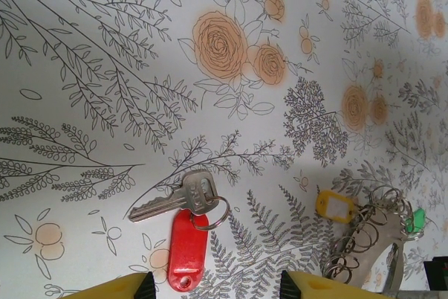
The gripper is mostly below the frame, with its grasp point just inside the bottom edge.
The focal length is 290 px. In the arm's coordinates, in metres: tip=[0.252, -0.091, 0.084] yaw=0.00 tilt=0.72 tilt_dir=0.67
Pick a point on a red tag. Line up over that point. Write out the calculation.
Red tag: pixel (186, 249)
Going straight down, the gripper lands at: (140, 241)
Error right in the picture: about 0.026 m
Error up in the picture: about -0.009 m
Picture right, in the arm's axes = (cos(yaw), sin(yaw)) = (cos(0.00), sin(0.00)) = (1.000, 0.000)
Picture up, in the arm's axes = (-sin(yaw), cos(yaw)) = (0.000, 1.000)
Move = error right * picture right + error up * picture up = 0.026 * (1.000, 0.000) + (-0.009) * (0.000, 1.000) = (0.026, -0.009) m
New position = tip + move = (0.252, -0.091) + (0.026, -0.009) = (0.278, -0.100) m
Length of the move = sqrt(0.026^2 + (-0.009)^2) = 0.028 m
Already lined up (within 0.02 m)? 0.028 >= 0.02, so no
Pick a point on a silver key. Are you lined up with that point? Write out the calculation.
Silver key: pixel (173, 199)
Going straight down, the gripper lands at: (140, 241)
Error right in the picture: about 0.019 m
Error up in the picture: about 0.020 m
Picture right, in the arm's axes = (cos(yaw), sin(yaw)) = (cos(0.00), sin(0.00)) = (1.000, 0.000)
Picture up, in the arm's axes = (-sin(yaw), cos(yaw)) = (0.000, 1.000)
Move = error right * picture right + error up * picture up = 0.019 * (1.000, 0.000) + 0.020 * (0.000, 1.000) = (0.019, 0.020) m
New position = tip + move = (0.252, -0.091) + (0.019, 0.020) = (0.271, -0.071) m
Length of the move = sqrt(0.019^2 + 0.020^2) = 0.028 m
Lined up (within 0.02 m)? 0.028 >= 0.02, so no
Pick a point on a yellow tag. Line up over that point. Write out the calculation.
Yellow tag: pixel (334, 206)
Going straight down, the gripper lands at: (140, 241)
Error right in the picture: about 0.170 m
Error up in the picture: about 0.004 m
Picture right, in the arm's axes = (cos(yaw), sin(yaw)) = (cos(0.00), sin(0.00)) = (1.000, 0.000)
Picture up, in the arm's axes = (-sin(yaw), cos(yaw)) = (0.000, 1.000)
Move = error right * picture right + error up * picture up = 0.170 * (1.000, 0.000) + 0.004 * (0.000, 1.000) = (0.170, 0.004) m
New position = tip + move = (0.252, -0.091) + (0.170, 0.004) = (0.422, -0.087) m
Length of the move = sqrt(0.170^2 + 0.004^2) = 0.170 m
Already lined up (within 0.02 m)? 0.170 >= 0.02, so no
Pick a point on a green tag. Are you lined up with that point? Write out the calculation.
Green tag: pixel (417, 221)
Going straight down, the gripper lands at: (140, 241)
Error right in the picture: about 0.333 m
Error up in the picture: about -0.028 m, ignoring height (the point only appears above the landing spot because of the viewpoint)
Picture right, in the arm's axes = (cos(yaw), sin(yaw)) = (cos(0.00), sin(0.00)) = (1.000, 0.000)
Picture up, in the arm's axes = (-sin(yaw), cos(yaw)) = (0.000, 1.000)
Move = error right * picture right + error up * picture up = 0.333 * (1.000, 0.000) + (-0.028) * (0.000, 1.000) = (0.333, -0.028) m
New position = tip + move = (0.252, -0.091) + (0.333, -0.028) = (0.585, -0.119) m
Length of the move = sqrt(0.333^2 + (-0.028)^2) = 0.334 m
Lined up (within 0.02 m)? 0.334 >= 0.02, so no
